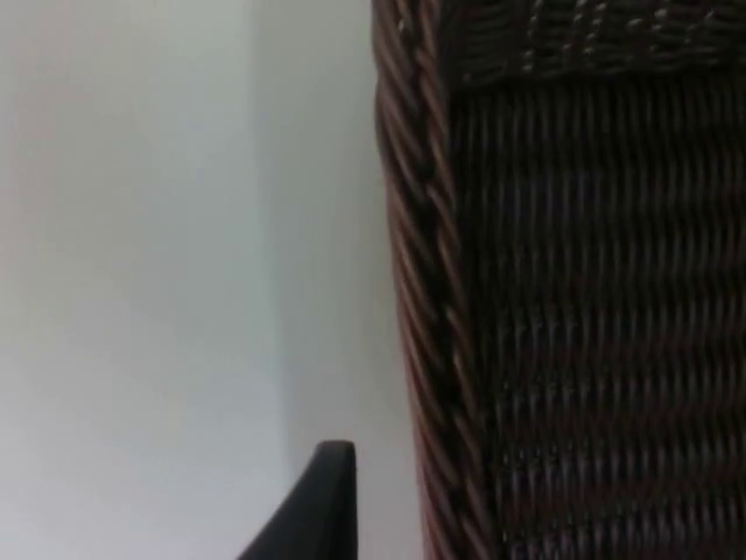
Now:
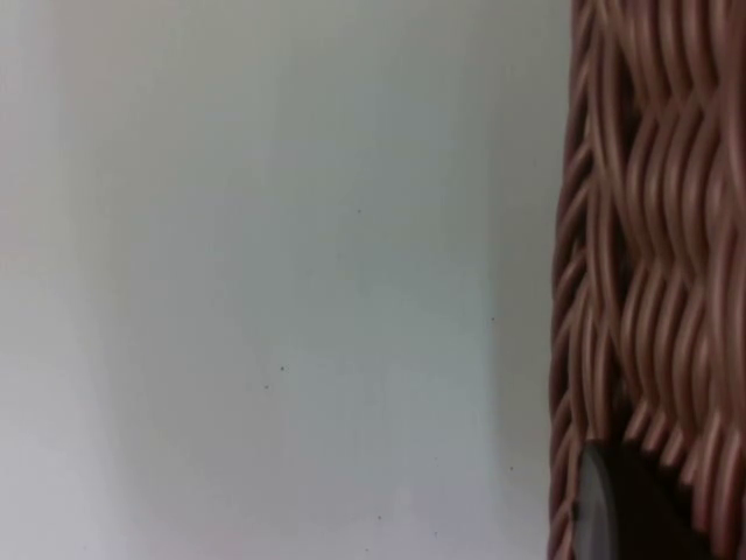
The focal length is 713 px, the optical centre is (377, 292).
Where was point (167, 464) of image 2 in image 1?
out of view
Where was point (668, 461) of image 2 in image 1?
moved
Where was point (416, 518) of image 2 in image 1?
out of view
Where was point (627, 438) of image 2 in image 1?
moved
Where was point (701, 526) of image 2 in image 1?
on the gripper
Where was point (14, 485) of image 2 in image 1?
out of view
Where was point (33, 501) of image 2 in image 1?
out of view
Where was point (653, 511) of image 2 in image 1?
on the gripper
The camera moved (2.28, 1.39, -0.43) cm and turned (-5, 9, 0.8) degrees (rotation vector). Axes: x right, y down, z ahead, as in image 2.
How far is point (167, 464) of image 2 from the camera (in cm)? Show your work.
Same point in image 1: out of view, so can't triangulate
Estimated depth ~ 23.1 cm
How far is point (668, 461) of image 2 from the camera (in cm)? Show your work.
Same point in image 1: it moved, so can't triangulate
Estimated depth ~ 12.5 cm
